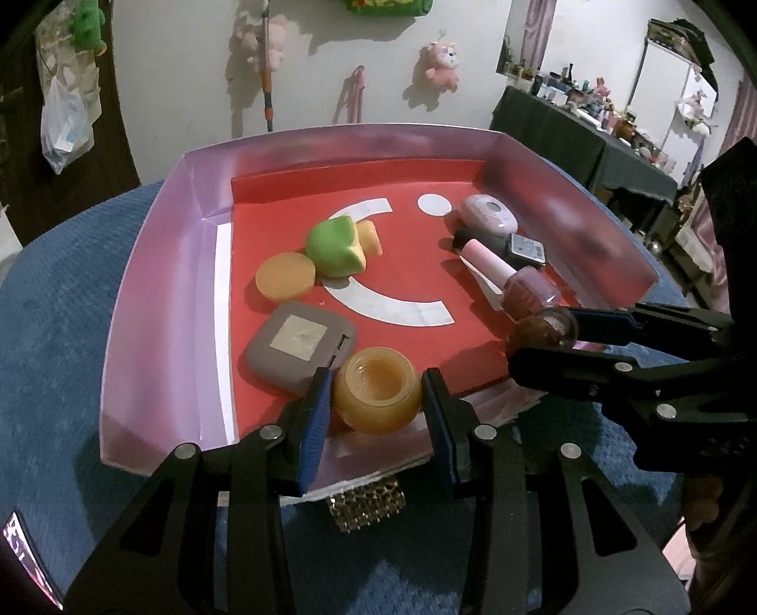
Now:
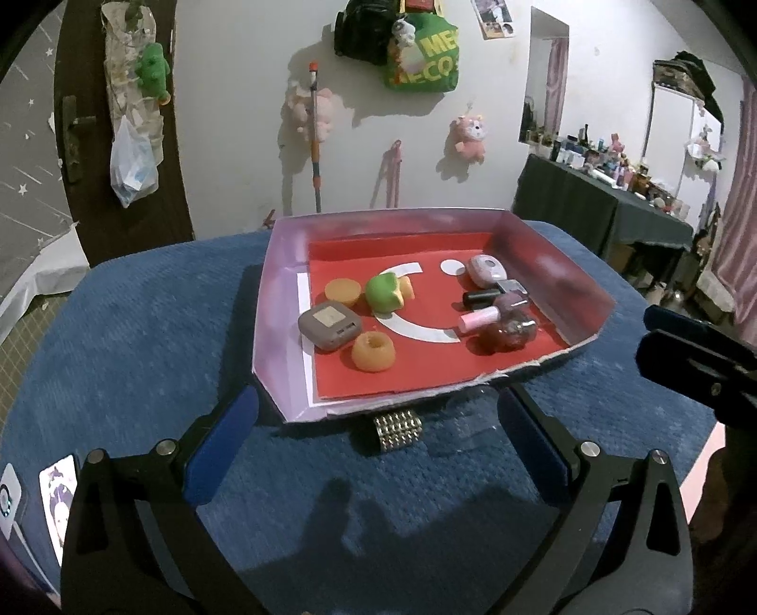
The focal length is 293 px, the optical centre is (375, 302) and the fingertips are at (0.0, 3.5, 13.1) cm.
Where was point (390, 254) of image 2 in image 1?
[343, 188]
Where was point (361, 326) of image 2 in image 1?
[303, 303]
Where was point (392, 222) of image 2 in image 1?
[345, 145]
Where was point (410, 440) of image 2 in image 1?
[380, 517]
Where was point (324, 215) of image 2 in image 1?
[249, 140]
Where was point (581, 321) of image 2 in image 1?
[601, 288]
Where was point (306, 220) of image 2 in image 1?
[226, 150]
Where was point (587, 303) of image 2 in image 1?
[615, 268]
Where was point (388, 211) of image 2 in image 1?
[340, 129]
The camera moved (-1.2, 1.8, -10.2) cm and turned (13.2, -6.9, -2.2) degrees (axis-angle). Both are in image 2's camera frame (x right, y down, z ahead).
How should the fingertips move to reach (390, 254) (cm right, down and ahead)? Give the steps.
In image 1: (343, 188)
Lens distortion: small
With the camera's turn undone = (343, 188) rotated by (-13.2, 6.9, 2.2) degrees = (382, 261)
Shift in x = 382 − 390 = -8 px, too small to triangulate
Estimated depth ≈ 37.5 cm
Right of the camera ≈ 1.9 cm
Down from the camera ≈ -6.3 cm
Offset = (right, down, depth) − fingertips = (1.9, -6.3, 37.5) − (0.0, 3.5, 13.1) = (1.9, -9.8, 24.4) cm
Between the fingers? no
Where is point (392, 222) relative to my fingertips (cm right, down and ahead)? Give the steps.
In image 1: (345, 145)
Lens distortion: too large to triangulate
Estimated depth ≈ 35.6 cm
Right of the camera ≈ 2.1 cm
Down from the camera ≈ -10.0 cm
Offset = (right, down, depth) − fingertips = (2.1, -10.0, 35.6) − (0.0, 3.5, 13.1) = (2.1, -13.5, 22.5) cm
Between the fingers? no
